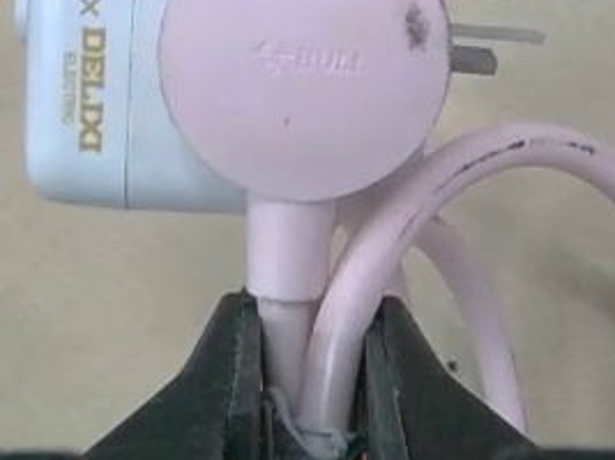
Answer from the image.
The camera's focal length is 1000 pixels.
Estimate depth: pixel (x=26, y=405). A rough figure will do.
Roughly 0.31 meters.
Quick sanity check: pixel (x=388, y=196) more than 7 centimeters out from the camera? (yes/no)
Yes.
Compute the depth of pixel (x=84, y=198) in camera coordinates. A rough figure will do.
Looks like 0.14 meters.
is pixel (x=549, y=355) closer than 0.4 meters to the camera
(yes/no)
Yes.
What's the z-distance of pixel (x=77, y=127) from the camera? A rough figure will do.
About 0.14 meters.
